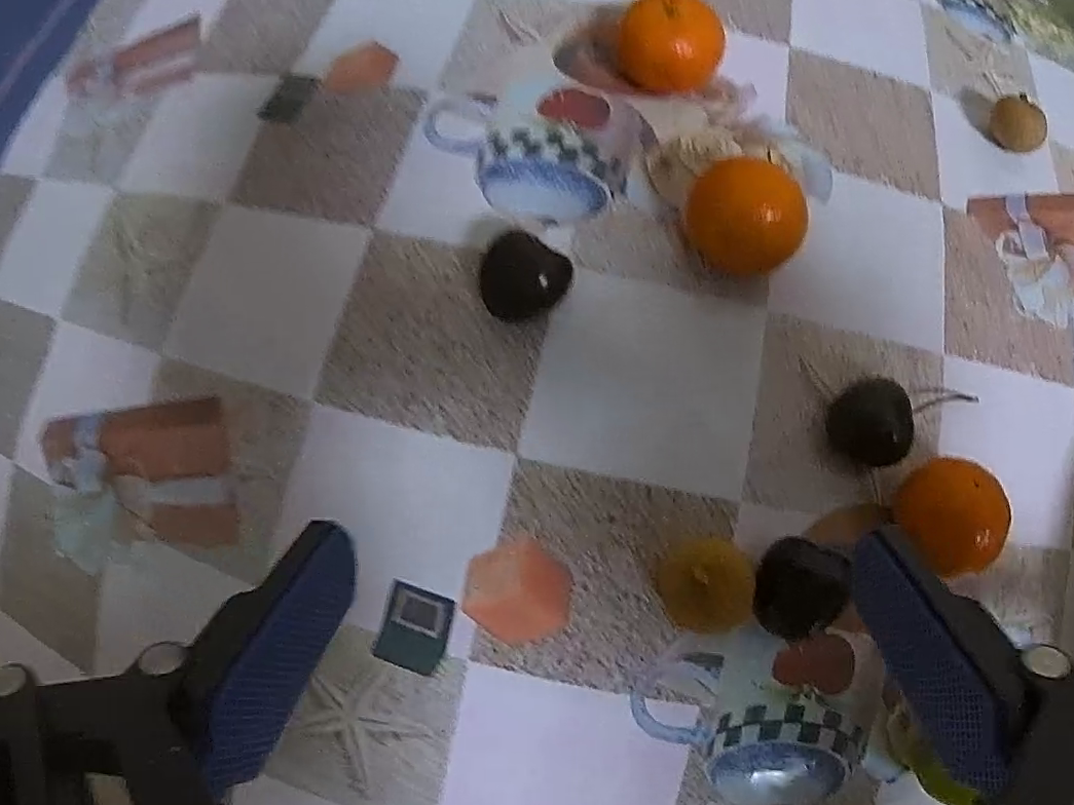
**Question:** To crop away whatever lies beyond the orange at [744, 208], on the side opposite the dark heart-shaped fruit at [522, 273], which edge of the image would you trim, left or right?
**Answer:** Right.

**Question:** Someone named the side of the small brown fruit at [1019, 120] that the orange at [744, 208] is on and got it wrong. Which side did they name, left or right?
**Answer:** Right.

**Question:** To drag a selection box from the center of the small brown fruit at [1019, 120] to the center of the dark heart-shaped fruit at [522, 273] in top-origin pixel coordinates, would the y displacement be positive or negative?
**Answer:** Positive.

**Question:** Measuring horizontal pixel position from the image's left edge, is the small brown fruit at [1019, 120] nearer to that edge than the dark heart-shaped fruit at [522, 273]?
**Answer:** No.

